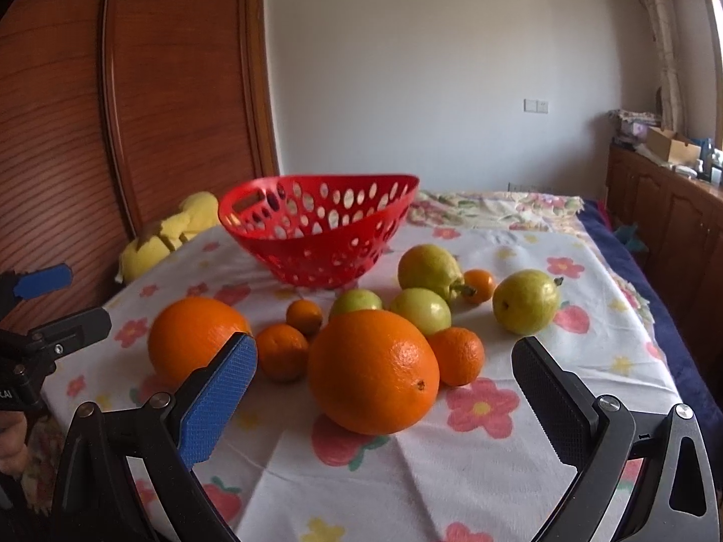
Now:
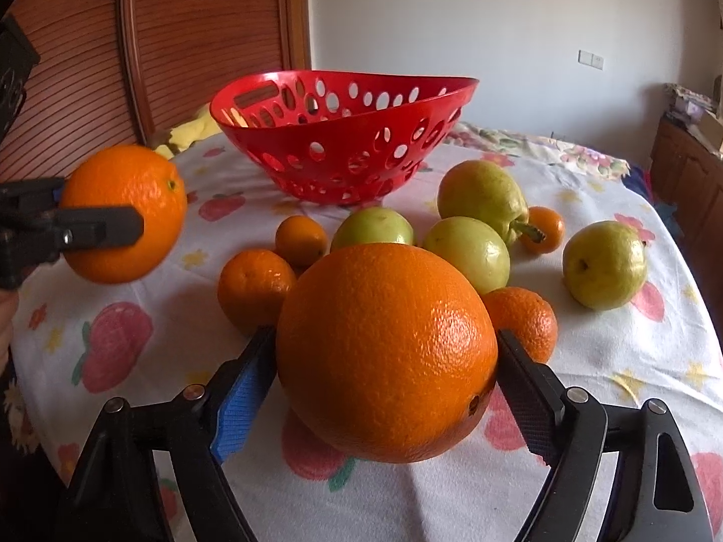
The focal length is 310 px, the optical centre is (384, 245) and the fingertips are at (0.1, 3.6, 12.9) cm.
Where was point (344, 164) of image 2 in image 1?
[328, 261]
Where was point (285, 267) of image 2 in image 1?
[299, 334]
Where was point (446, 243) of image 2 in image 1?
[403, 306]
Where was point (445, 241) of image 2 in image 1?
[402, 305]
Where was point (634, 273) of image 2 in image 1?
[544, 302]
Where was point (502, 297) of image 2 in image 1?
[441, 333]
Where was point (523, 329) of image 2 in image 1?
[456, 349]
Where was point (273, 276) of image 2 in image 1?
[294, 340]
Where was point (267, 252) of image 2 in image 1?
[286, 326]
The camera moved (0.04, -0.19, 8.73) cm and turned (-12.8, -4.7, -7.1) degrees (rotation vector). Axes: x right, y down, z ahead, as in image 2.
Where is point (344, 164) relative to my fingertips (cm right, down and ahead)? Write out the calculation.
Match in image 1: (328, 261)
Lens distortion: too large to triangulate
Depth ≈ 20.7 cm
Right of the camera ≈ -2.8 cm
Down from the camera ≈ -5.6 cm
From the fingertips = (right, down, depth) - fingertips = (-2.8, -5.6, 20.7) - (0.1, 3.6, 12.9) = (-2.9, -9.2, 7.8) cm
Would closing now pinch that exact spot? no
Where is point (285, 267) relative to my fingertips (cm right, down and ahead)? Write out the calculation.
Match in image 1: (299, 334)
Lens distortion: too large to triangulate
Depth ≈ 15.7 cm
Right of the camera ≈ -5.2 cm
Down from the camera ≈ 1.1 cm
From the fingertips = (right, down, depth) - fingertips = (-5.2, 1.1, 15.7) - (0.1, 3.6, 12.9) = (-5.3, -2.5, 2.8) cm
Would closing now pinch that exact spot? no
